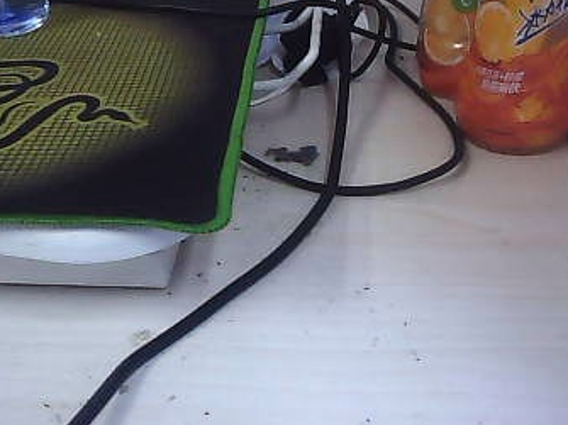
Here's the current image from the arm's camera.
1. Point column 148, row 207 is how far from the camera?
11 in.
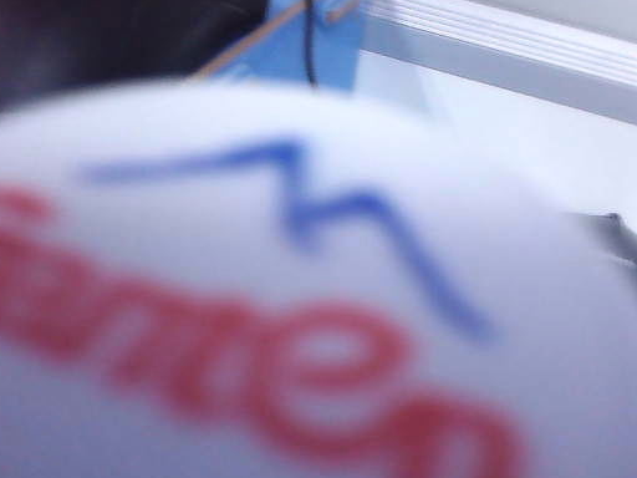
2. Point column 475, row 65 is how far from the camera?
12 in.
